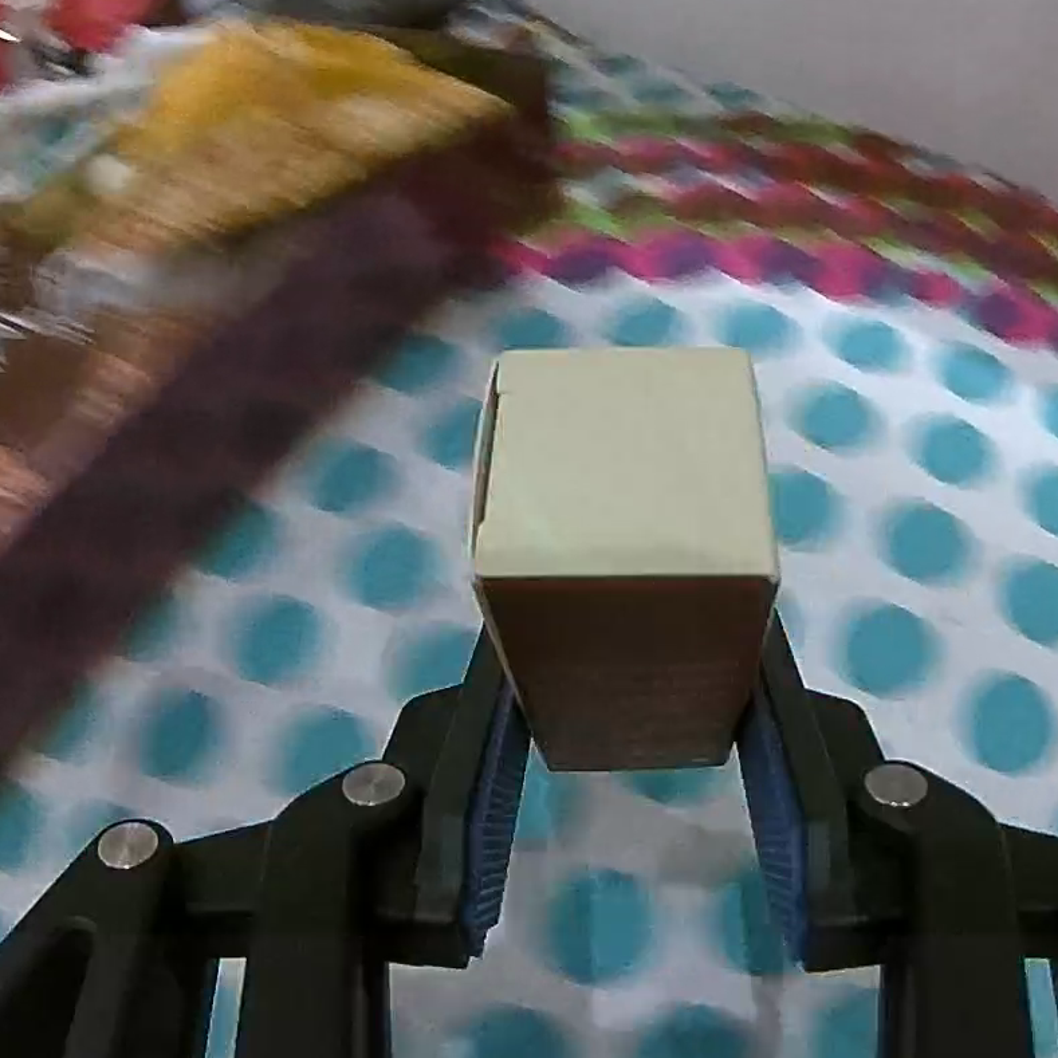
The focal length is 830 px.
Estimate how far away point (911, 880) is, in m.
0.067
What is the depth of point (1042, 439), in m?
0.218
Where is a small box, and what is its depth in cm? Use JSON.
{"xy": [621, 527], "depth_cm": 7.5}
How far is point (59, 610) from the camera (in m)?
0.159
